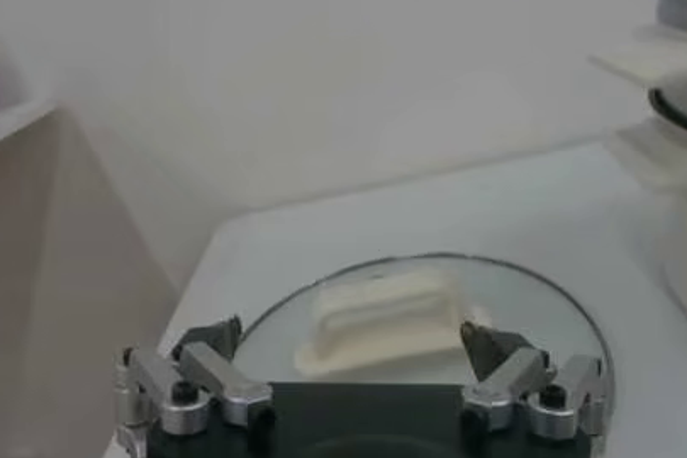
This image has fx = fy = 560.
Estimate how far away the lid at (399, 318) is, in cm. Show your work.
True size ≈ 26.3 cm
Edges: (267, 313), (597, 327)
Size in pixels = √((597 − 267)² + (327 − 313)²) = 330 px
Distance = focal length × true size ÷ size in pixels = 560 × 26.3 ÷ 330 = 44.6 cm
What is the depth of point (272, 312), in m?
0.494
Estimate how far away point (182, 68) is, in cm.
66.2
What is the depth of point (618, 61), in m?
0.289
